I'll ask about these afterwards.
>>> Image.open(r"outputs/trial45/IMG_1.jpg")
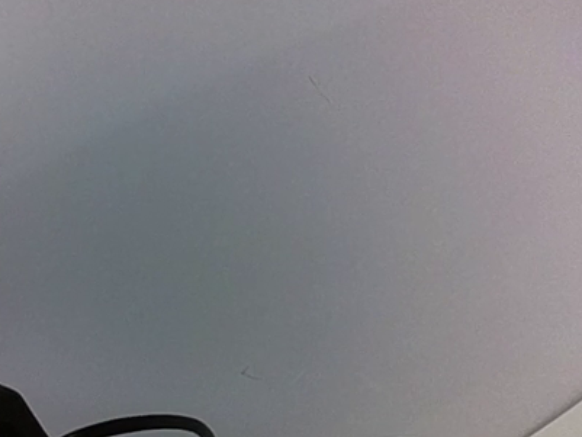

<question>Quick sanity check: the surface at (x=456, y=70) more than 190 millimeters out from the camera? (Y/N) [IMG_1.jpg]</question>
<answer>Y</answer>
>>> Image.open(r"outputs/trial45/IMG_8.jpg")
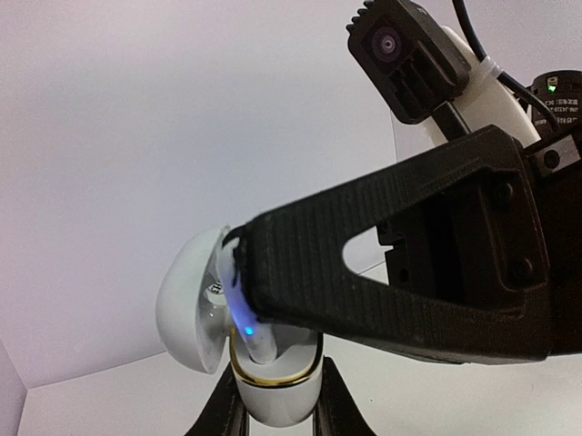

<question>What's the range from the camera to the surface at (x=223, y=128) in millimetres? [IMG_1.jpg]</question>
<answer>415 millimeters</answer>
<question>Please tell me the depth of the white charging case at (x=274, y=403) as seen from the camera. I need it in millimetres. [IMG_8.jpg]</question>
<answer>61 millimeters</answer>
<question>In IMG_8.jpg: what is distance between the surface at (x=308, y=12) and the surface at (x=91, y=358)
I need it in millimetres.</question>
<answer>987 millimeters</answer>
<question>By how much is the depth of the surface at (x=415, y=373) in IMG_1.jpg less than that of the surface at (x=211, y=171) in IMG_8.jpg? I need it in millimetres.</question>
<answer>162 millimeters</answer>
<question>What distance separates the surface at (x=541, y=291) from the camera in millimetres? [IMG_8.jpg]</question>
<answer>61 millimeters</answer>
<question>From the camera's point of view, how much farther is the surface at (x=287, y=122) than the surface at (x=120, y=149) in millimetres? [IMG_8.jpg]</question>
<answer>194 millimeters</answer>
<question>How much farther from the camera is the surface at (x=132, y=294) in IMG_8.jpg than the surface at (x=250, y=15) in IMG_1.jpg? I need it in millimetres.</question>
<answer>147 millimeters</answer>
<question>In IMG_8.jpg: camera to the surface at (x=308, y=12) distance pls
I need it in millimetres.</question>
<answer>713 millimeters</answer>
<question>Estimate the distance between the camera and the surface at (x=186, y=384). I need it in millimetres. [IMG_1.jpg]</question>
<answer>423 millimeters</answer>
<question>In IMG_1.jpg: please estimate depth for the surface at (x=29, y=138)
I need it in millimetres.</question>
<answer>385 millimeters</answer>
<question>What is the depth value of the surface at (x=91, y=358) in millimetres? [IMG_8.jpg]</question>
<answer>514 millimeters</answer>
